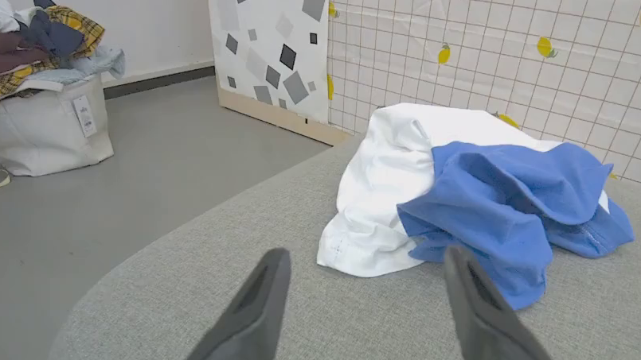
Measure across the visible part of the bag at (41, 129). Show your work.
Physical size ≈ 21.7 cm
Edges: (33, 96), (53, 173)
Size in pixels = √((53 − 33)² + (173 − 96)²) = 80 px
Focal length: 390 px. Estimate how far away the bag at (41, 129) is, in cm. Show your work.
Distance = focal length × physical size / size in pixels = 390 × 21.7 / 80 = 105.8 cm
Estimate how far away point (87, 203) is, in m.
1.028
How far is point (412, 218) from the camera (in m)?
0.288
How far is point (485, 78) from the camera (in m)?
0.974
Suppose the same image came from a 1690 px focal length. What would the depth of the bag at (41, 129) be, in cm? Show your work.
Distance = focal length × physical size / size in pixels = 1690 × 21.7 / 80 = 458.4 cm
